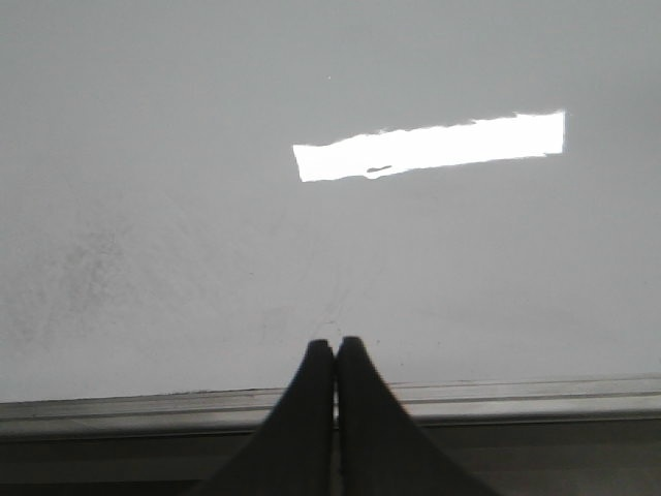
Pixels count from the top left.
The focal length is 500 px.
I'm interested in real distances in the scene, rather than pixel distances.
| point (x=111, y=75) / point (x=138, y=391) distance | 0.232 metres |
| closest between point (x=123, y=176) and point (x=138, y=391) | point (x=138, y=391) |
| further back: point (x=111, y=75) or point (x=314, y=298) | point (x=111, y=75) |
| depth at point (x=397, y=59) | 0.344 metres |
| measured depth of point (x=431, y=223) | 0.305 metres |
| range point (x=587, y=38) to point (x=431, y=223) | 0.157 metres |
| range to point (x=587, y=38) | 0.324 metres |
